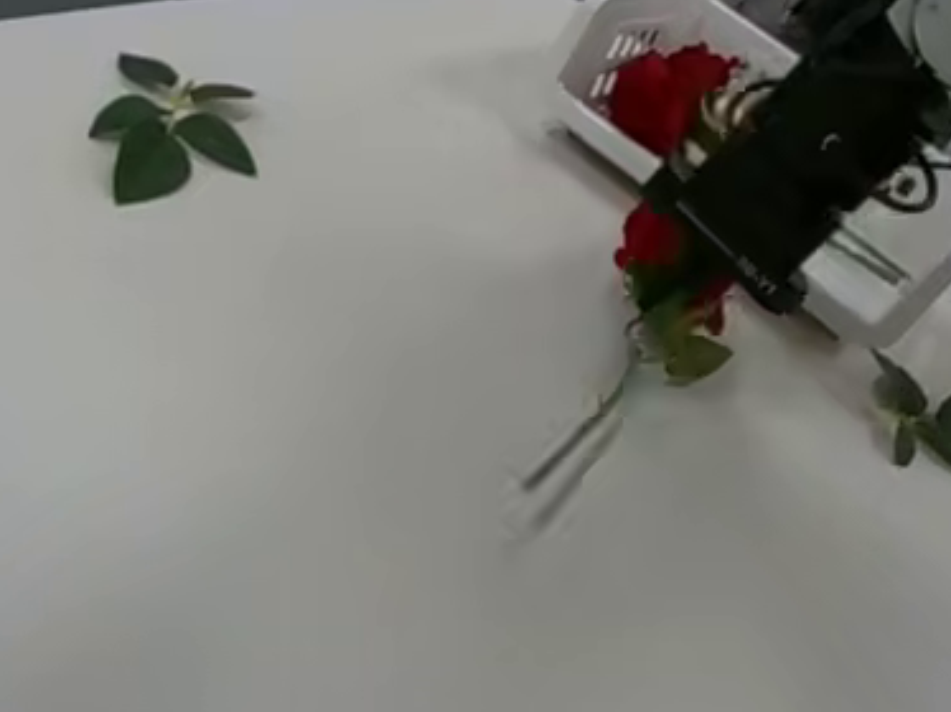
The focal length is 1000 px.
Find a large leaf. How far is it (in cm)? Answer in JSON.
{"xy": [217, 138], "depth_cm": 61.1}
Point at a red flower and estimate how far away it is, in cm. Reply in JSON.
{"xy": [654, 100], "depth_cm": 82.6}
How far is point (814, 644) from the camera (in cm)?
50.8
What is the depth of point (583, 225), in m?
0.76
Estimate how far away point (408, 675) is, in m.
0.39
